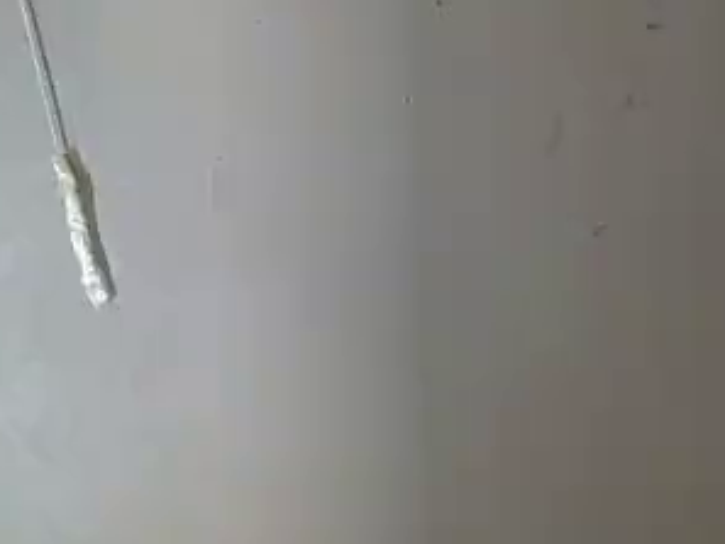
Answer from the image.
How far into the scene is the brush at pixel (64,164), counting from the camera? Roughly is fine.

59 centimetres.

Camera-to-spot at pixel (242,103) range? Roughly is fine.

56 centimetres.

Work out how far the spot at pixel (460,242) is from the camera's viewpoint. Roughly is fine.

55 centimetres.

Give an estimate of the distance between the spot at pixel (638,340) and the brush at pixel (64,164). Roughly is fine.

35 centimetres.

Guess how far the spot at pixel (360,76) is from the lens. Roughly is fine.

54 centimetres.

